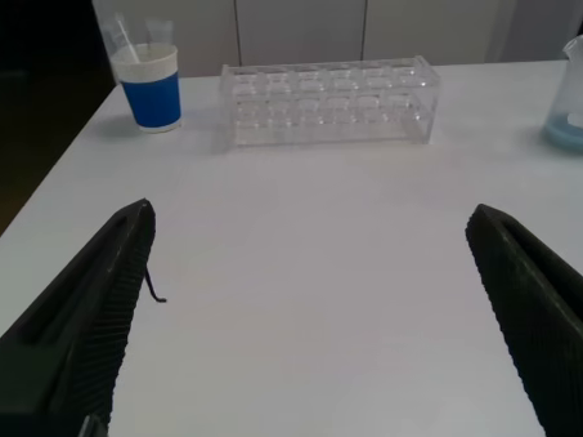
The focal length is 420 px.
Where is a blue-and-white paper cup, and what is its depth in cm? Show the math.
Position in the image: (148, 76)
Opposite edges: (143, 43), (148, 131)
Size in pixels = √((148 - 143)² + (131 - 43)²) = 88 px
True size ≈ 10.5 cm
Distance = focal length × true size / size in pixels = 420 × 10.5 / 88 = 50.1 cm
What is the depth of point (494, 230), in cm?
10.3
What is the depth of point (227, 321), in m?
0.305
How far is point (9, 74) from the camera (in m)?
3.037
